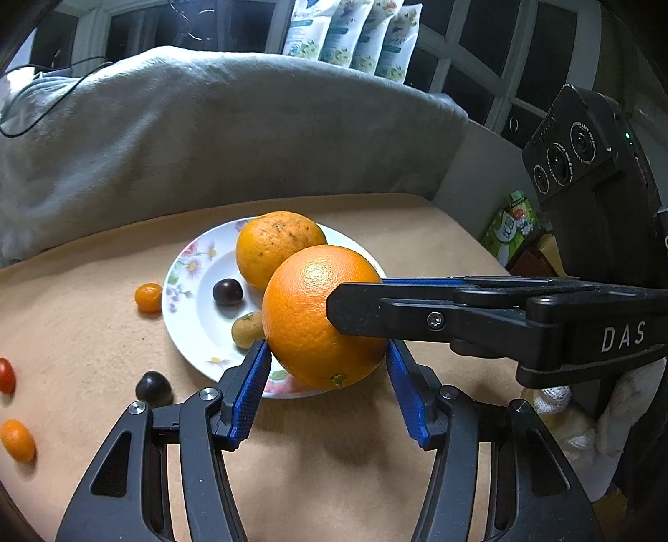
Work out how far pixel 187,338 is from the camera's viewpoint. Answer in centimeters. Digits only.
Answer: 14.3
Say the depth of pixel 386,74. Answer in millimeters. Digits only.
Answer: 385
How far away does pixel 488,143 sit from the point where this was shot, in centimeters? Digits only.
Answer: 39.3
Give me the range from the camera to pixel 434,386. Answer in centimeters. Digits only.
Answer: 8.0
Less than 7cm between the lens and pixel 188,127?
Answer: no
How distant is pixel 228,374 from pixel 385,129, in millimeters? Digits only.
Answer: 327
